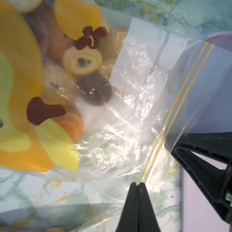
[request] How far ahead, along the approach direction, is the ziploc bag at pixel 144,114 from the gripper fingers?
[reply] around 67 millimeters
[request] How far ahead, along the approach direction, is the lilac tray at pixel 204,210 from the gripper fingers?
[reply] around 59 millimeters
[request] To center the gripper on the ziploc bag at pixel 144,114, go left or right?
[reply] right
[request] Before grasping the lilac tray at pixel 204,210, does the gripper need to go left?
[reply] no
